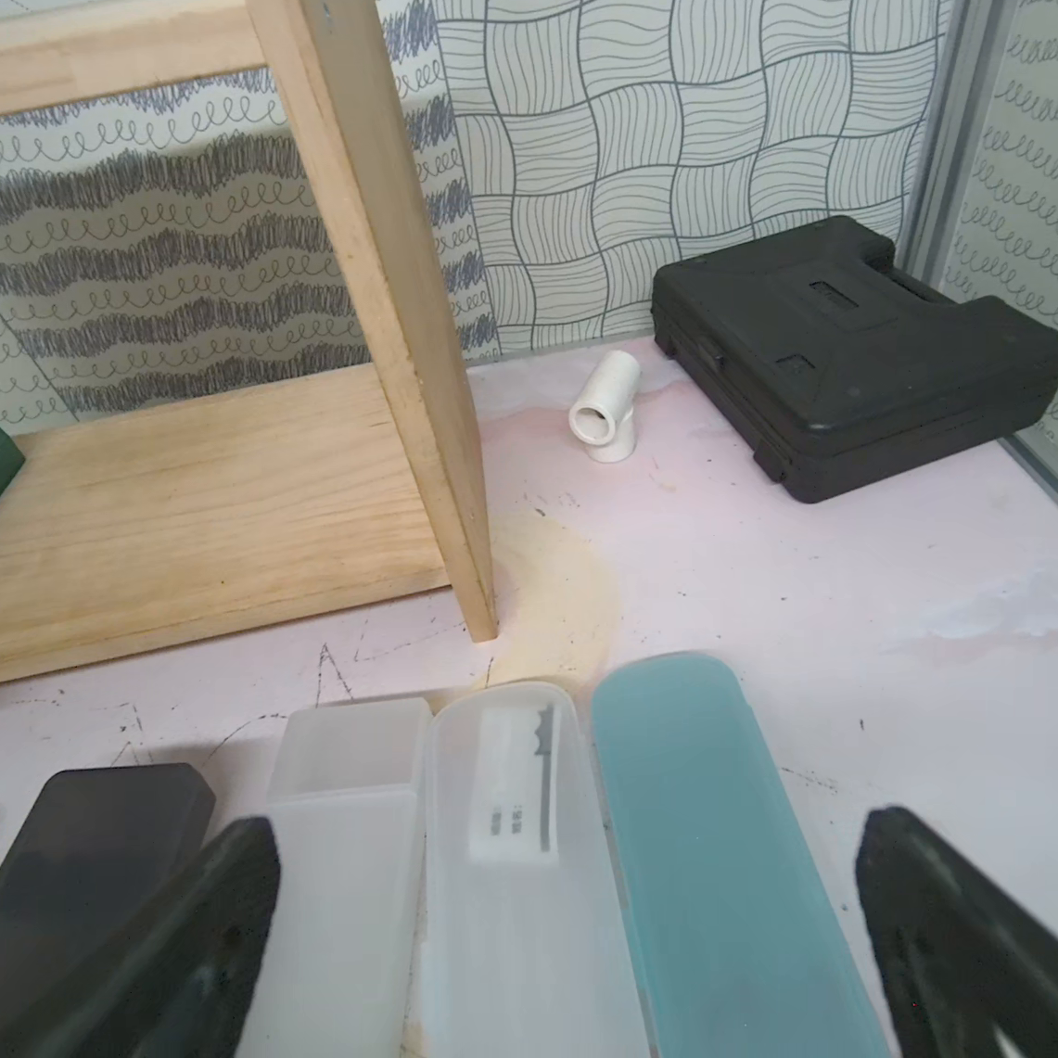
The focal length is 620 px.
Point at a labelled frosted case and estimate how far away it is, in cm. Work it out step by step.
Location: (524, 955)
Edge pixels: (426, 878), (612, 868)
Apparent size = sqrt((612 - 426)^2 + (878 - 868)^2) = 186 px
Physical size: about 7.6 cm
Distance = focal length * physical size / apparent size = 620 * 7.6 / 186 = 25.3 cm
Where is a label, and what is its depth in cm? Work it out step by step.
Location: (517, 731)
Edge pixels: (473, 783), (554, 784)
Apparent size = sqrt((554 - 473)^2 + (784 - 783)^2) = 81 px
Physical size: about 3.7 cm
Distance = focal length * physical size / apparent size = 620 * 3.7 / 81 = 28.3 cm
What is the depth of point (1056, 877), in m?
0.247
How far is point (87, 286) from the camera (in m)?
0.526
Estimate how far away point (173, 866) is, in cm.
25.5
